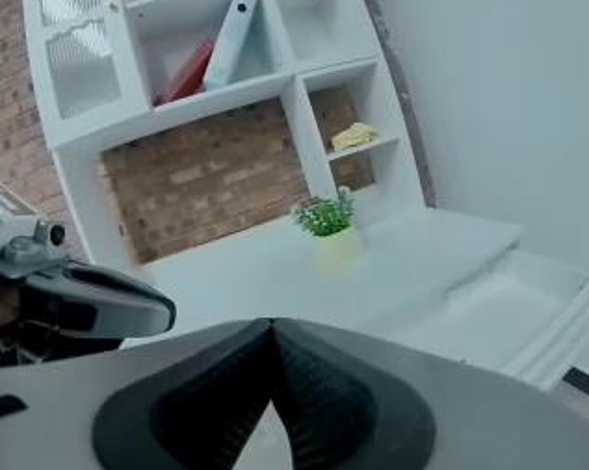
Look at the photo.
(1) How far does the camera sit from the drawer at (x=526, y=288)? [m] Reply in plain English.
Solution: It's about 0.530m away.
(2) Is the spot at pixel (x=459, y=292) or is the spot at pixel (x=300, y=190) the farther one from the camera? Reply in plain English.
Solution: Looks like the spot at pixel (x=300, y=190).
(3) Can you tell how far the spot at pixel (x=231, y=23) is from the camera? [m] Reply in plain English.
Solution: Looks like 0.606m.
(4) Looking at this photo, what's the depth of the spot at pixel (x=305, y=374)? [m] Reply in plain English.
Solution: Its depth is about 0.086m.
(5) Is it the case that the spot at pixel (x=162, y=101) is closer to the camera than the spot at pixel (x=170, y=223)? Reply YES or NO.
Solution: YES.
